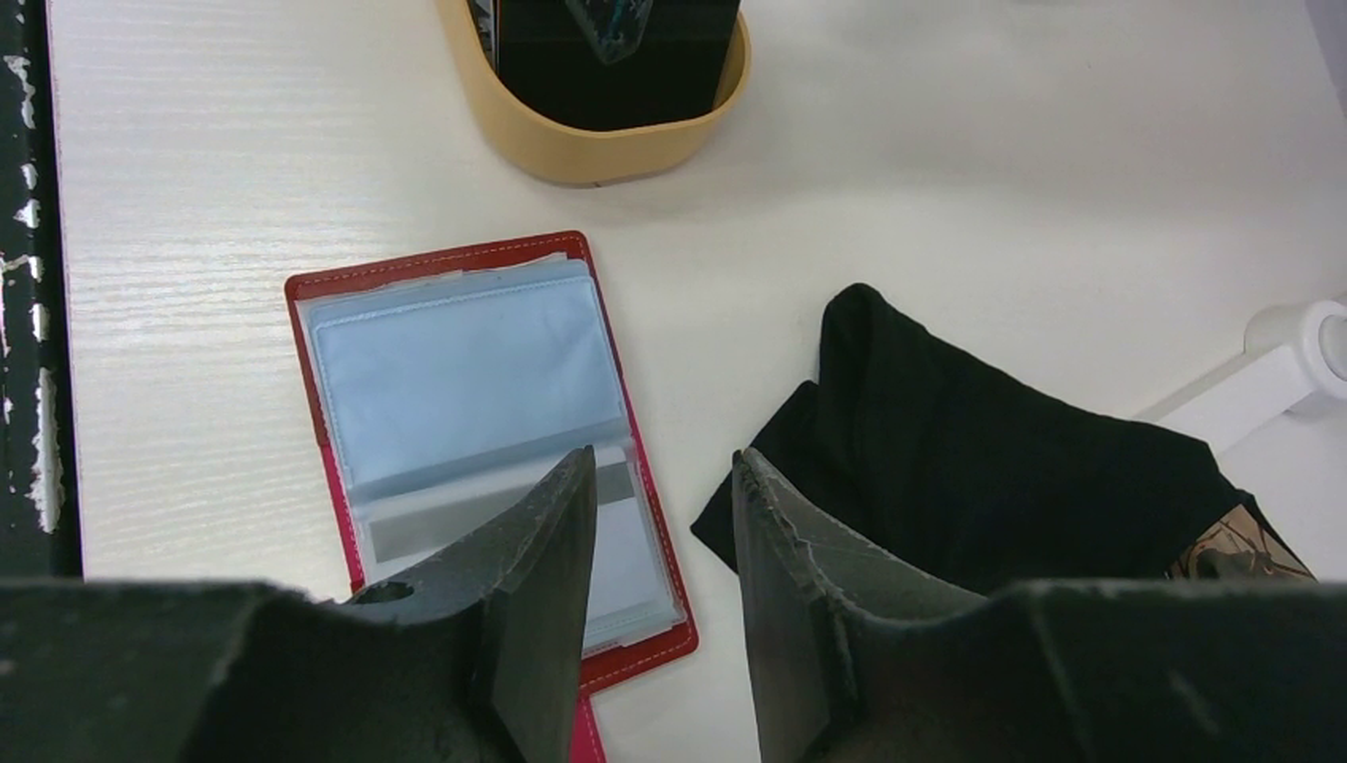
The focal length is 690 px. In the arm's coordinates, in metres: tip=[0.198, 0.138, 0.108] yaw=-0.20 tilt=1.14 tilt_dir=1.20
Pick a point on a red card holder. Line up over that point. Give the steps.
Red card holder: at (620, 663)
Where the gripper would land: (568, 492)
Gap right in the image ≈ 0.018 m
Gap up in the image ≈ -0.057 m
Image right, in the arm's axes = (cos(yaw), sin(yaw)) = (cos(-0.20), sin(-0.20)) = (0.980, -0.199)
Image up, in the arm's axes = (-sin(yaw), cos(yaw)) = (0.199, 0.980)
Move = gap right × image right + gap up × image up = 0.018 × (0.980, -0.199) + (-0.057) × (0.199, 0.980) = (0.006, -0.059) m
New position = tip + move = (0.198, 0.138) + (0.006, -0.059) = (0.204, 0.079) m
Length of the move = √(0.006² + (-0.059)²) = 0.059 m
Lined up to begin with (within 0.02 m)? 0.059 ≥ 0.02, so no
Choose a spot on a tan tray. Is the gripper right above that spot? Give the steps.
Tan tray: at (567, 154)
Where the gripper would land: (568, 492)
Gap right in the image ≈ -0.010 m
Gap up in the image ≈ 0.113 m
Image right, in the arm's axes = (cos(yaw), sin(yaw)) = (cos(-0.20), sin(-0.20)) = (0.980, -0.199)
Image up, in the arm's axes = (-sin(yaw), cos(yaw)) = (0.199, 0.980)
Move = gap right × image right + gap up × image up = -0.010 × (0.980, -0.199) + 0.113 × (0.199, 0.980) = (0.013, 0.113) m
New position = tip + move = (0.198, 0.138) + (0.013, 0.113) = (0.211, 0.251) m
Length of the move = √(0.013² + 0.113²) = 0.114 m
Lined up (within 0.02 m)? 0.114 ≥ 0.02, so no
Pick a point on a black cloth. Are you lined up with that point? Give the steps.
Black cloth: at (1007, 488)
Where the gripper would land: (568, 492)
Gap right in the image ≈ 0.163 m
Gap up in the image ≈ 0.001 m
Image right, in the arm's axes = (cos(yaw), sin(yaw)) = (cos(-0.20), sin(-0.20)) = (0.980, -0.199)
Image up, in the arm's axes = (-sin(yaw), cos(yaw)) = (0.199, 0.980)
Move = gap right × image right + gap up × image up = 0.163 × (0.980, -0.199) + 0.001 × (0.199, 0.980) = (0.160, -0.031) m
New position = tip + move = (0.198, 0.138) + (0.160, -0.031) = (0.358, 0.107) m
Length of the move = √(0.160² + (-0.031)²) = 0.163 m
Lined up (within 0.02 m)? 0.163 ≥ 0.02, so no
